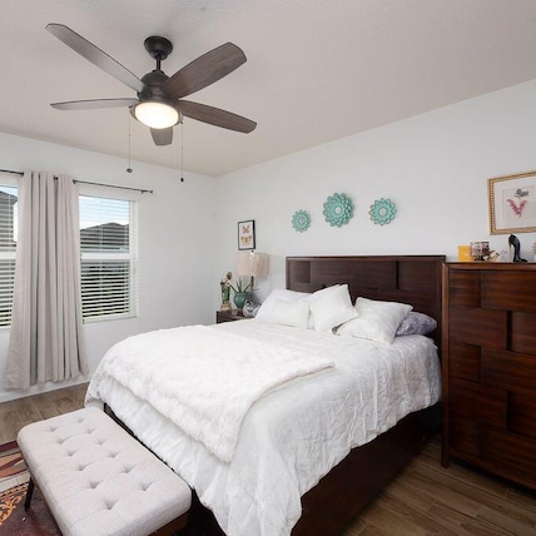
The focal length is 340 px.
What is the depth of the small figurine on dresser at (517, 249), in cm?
231.4
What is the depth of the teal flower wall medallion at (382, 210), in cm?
317.2
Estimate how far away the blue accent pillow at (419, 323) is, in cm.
264.8
